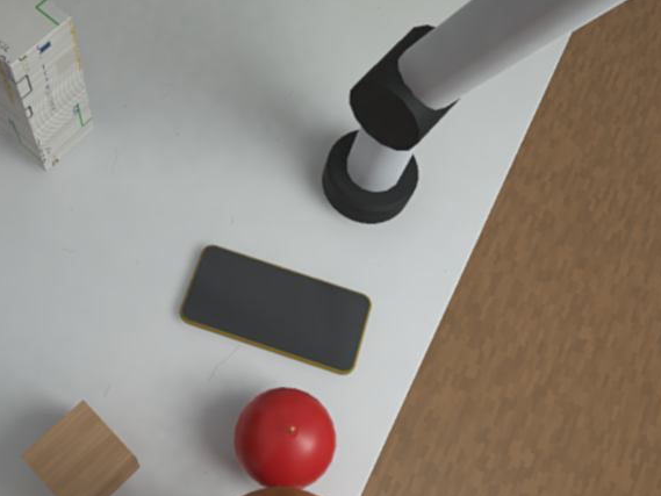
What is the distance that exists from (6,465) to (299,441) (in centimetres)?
23.4

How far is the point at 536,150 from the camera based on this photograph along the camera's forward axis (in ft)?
5.824

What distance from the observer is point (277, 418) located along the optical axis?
1.887ft

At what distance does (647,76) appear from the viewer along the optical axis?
1908 mm

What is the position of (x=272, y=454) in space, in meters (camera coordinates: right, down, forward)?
(-0.042, 0.150, 0.568)

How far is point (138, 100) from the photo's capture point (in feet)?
2.421

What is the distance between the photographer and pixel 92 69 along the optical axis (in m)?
0.742

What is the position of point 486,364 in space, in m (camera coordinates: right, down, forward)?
(0.301, 0.227, 1.563)

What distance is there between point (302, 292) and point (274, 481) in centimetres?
17.3

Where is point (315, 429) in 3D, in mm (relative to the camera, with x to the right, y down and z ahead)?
(-11, 134, 579)

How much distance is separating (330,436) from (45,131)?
34.4 cm

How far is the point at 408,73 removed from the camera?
556mm

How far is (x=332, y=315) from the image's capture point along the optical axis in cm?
68.1

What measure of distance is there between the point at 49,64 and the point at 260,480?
13.93 inches

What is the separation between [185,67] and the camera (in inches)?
29.94

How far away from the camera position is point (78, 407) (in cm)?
56.4
